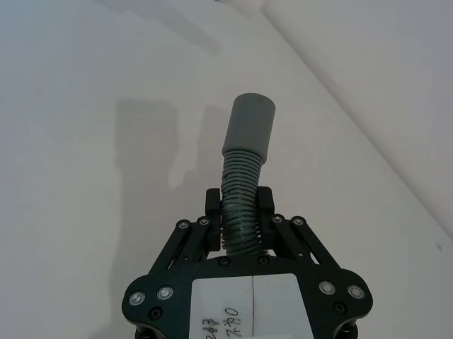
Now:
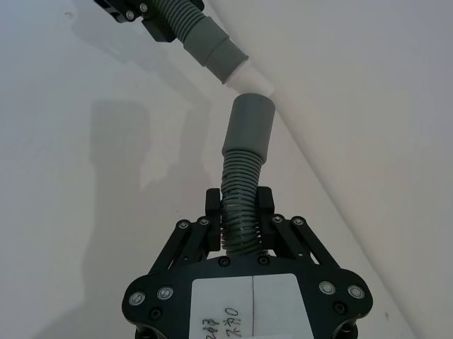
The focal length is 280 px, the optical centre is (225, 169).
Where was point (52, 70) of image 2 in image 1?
[31, 37]
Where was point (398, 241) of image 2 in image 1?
[436, 159]
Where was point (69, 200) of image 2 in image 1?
[73, 162]
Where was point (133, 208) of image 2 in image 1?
[140, 161]
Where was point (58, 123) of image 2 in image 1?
[48, 89]
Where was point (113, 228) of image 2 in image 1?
[123, 183]
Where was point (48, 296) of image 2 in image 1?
[71, 255]
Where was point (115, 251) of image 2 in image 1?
[129, 205]
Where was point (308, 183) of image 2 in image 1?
[325, 112]
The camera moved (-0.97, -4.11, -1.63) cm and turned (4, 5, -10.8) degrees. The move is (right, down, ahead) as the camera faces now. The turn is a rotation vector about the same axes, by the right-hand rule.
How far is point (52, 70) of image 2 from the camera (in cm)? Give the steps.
In image 1: (31, 37)
Lens distortion: small
Corrected for the turn = (31, 37) rotated by (-4, -5, 10.8) degrees = (28, 16)
Shift in y = 16 − 70 = -54 px
Pixels from centre = 16 − 169 = -153 px
Depth = (focal length × move down − pixels from centre × move ahead) / shift = (280 × (-4.11) − (-153) × (-1.63)) / (-54) = (-1150.8 − 249.39) / (-54) = -1400.19 / (-54) = 25.9 cm
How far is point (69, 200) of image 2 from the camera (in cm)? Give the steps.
In image 1: (73, 162)
Lens distortion: small
Corrected for the turn = (73, 162) rotated by (-4, -5, 10.8) degrees = (43, 149)
Shift in y = 149 − 200 = -51 px
Pixels from centre = 149 − 169 = -20 px
Depth = (focal length × move down − pixels from centre × move ahead) / shift = (280 × (-4.11) − (-20) × (-1.63)) / (-51) = (-1150.8 − 32.6) / (-51) = -1183.4 / (-51) = 23.2 cm
